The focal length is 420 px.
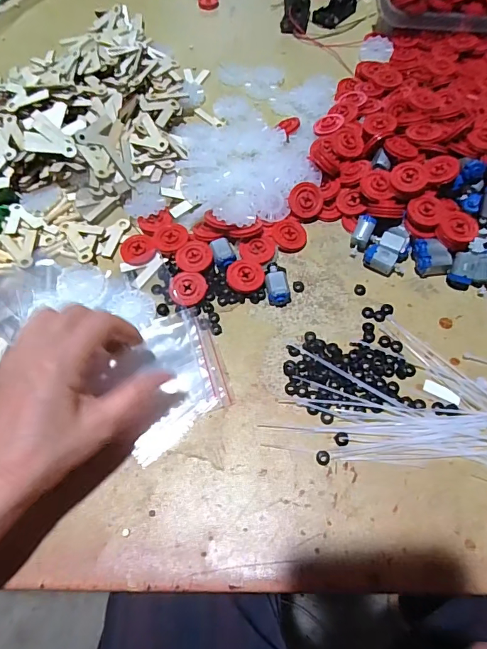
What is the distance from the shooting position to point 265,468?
304 millimetres

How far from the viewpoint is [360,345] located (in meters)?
0.34

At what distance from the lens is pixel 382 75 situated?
48.2cm

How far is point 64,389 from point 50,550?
0.12 meters

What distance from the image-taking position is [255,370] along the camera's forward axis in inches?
13.32

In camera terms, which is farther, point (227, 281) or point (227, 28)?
point (227, 28)

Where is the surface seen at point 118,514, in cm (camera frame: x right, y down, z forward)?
(-8.7, 13.2, 29.0)

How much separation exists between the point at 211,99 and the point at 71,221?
22.2 cm

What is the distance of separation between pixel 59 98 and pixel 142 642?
0.50 metres

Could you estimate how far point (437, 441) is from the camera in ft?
1.01

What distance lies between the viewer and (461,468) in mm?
300

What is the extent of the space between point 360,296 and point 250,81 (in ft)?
1.03

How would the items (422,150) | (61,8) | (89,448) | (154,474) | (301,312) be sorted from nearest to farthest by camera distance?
(89,448) → (154,474) → (301,312) → (422,150) → (61,8)

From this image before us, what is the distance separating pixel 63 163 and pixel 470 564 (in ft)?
1.56

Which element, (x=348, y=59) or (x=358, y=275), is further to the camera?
(x=348, y=59)

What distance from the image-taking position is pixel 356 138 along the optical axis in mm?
417

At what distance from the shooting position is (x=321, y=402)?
1.058ft

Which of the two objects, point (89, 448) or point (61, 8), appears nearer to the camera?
point (89, 448)

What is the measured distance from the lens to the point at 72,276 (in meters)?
0.38

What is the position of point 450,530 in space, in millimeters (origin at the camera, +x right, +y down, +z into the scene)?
(138, 137, 279)

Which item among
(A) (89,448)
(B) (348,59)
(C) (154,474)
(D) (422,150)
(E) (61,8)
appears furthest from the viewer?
(E) (61,8)

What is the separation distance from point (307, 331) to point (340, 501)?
5.20 inches

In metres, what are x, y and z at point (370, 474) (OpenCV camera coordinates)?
(0.091, 0.107, 0.300)
